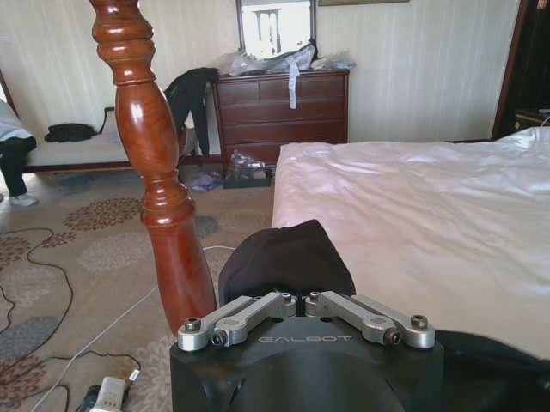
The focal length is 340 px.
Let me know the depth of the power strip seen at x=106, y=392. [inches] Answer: 43.3 inches
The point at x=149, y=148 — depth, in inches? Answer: 18.9 inches
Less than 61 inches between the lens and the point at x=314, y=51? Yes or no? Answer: no
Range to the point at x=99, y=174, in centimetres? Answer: 348.8 centimetres
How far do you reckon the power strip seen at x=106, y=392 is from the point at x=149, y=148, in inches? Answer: 39.3 inches
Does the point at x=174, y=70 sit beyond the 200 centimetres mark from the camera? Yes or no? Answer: yes
